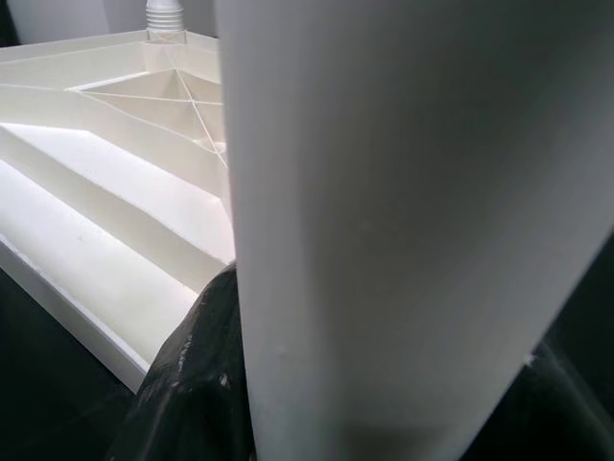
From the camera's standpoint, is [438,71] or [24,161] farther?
[24,161]

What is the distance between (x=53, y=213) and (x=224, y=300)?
7.82 inches

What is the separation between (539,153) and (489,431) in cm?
4.2

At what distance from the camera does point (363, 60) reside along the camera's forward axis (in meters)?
0.045

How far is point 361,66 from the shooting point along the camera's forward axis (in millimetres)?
45

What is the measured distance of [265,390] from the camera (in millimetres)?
58

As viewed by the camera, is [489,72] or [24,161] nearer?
[489,72]

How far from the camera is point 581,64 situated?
4.1 cm

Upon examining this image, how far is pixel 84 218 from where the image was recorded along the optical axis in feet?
0.703

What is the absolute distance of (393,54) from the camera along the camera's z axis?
0.143 ft

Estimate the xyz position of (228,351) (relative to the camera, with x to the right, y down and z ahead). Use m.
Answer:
(-0.012, 0.019, 0.058)

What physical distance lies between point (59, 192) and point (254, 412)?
0.224 metres

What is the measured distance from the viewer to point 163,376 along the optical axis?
0.056 meters

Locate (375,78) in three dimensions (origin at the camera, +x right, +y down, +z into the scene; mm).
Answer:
(8, -17, 45)

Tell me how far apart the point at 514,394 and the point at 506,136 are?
38 millimetres

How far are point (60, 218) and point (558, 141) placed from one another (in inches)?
9.19

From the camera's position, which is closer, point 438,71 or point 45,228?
point 438,71

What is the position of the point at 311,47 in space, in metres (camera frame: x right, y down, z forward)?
(0.000, -0.021, 0.045)

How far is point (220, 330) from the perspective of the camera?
0.060 m

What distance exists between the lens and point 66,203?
22.6cm
